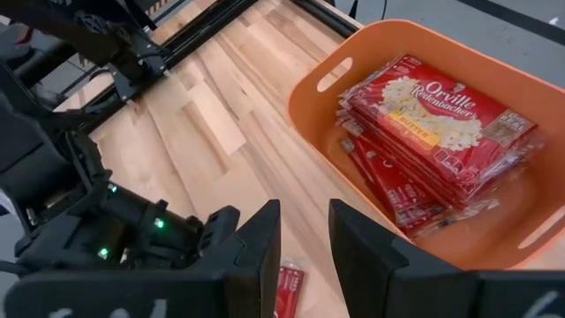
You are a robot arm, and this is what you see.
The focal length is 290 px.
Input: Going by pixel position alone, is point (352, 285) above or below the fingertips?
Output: In the image, point (352, 285) is below the fingertips.
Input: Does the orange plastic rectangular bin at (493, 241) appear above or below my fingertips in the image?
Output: The orange plastic rectangular bin at (493, 241) appears below the fingertips in the image.
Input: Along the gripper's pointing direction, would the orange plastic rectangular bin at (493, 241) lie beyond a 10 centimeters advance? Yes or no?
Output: yes
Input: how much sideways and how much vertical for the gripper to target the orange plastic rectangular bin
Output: Just 21.7 centimeters right and 13.1 centimeters down.
